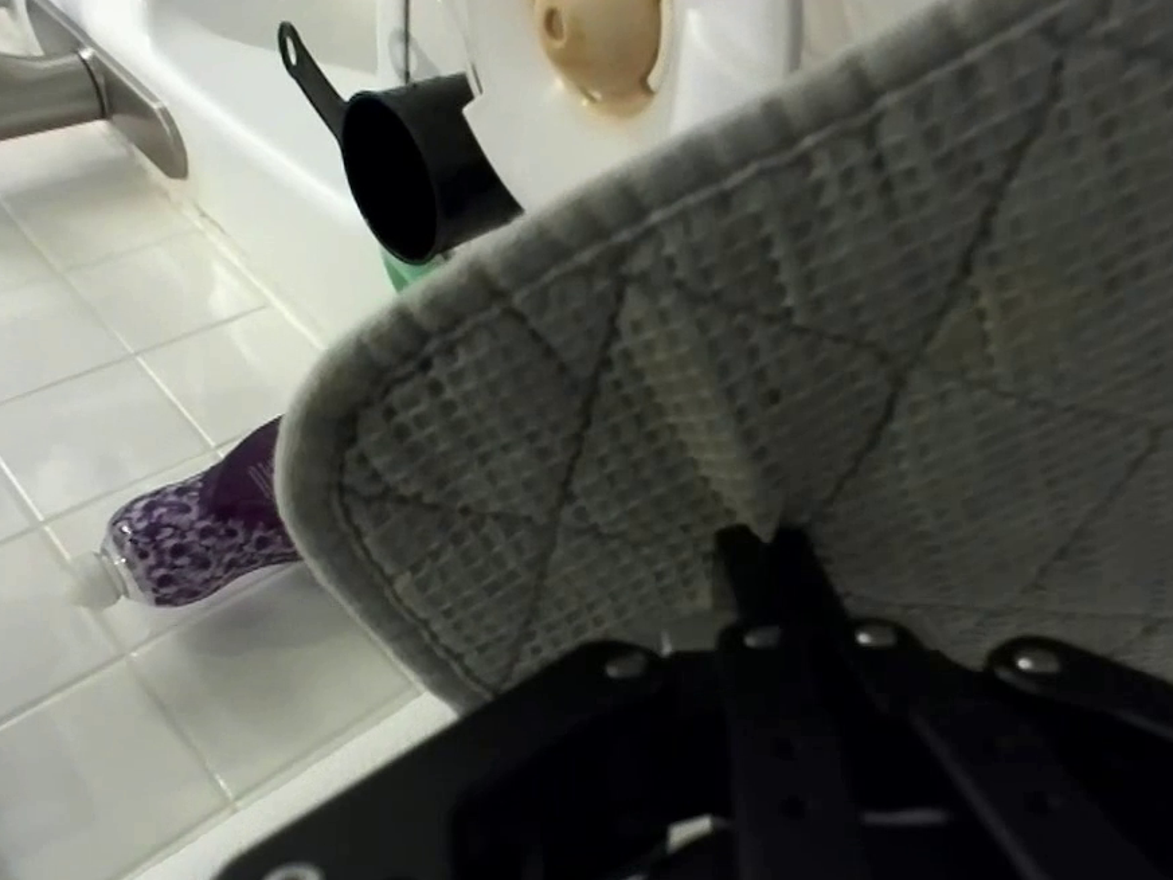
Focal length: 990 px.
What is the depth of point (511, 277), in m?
0.12
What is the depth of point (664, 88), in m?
0.19
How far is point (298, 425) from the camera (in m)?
0.13
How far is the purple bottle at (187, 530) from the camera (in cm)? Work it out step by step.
Real size: about 6.2 cm
Opposite edges: (163, 488), (220, 589)
Apparent size = sqrt((220 - 163)^2 + (589 - 488)^2) = 116 px
Distance from the camera = focal length * real size / apparent size = 990 * 6.2 / 116 = 52.9 cm
